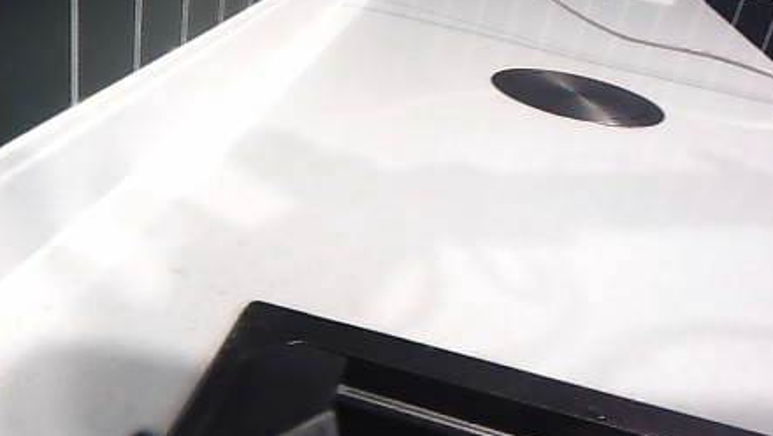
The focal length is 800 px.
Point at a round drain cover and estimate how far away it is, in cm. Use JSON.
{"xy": [571, 95], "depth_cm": 79.0}
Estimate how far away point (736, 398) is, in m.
0.374
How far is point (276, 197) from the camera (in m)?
0.491
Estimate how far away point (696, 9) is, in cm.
133.1
